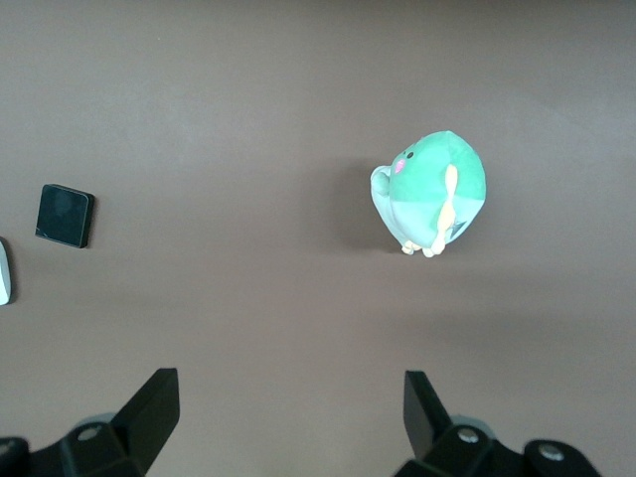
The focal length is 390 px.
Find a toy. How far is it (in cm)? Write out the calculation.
Location: (427, 196)
Endpoints: (405, 150), (460, 234)
Apparent size = √((460 - 405)² + (234 - 150)²) = 100 px
Real size ≈ 10.8 cm
Distance = focal length · real size / apparent size = 390 · 10.8 / 100 = 42.1 cm
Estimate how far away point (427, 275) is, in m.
0.58
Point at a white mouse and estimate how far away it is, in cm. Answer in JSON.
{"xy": [5, 280], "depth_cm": 59.5}
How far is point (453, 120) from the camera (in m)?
0.55
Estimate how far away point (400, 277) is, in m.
0.59
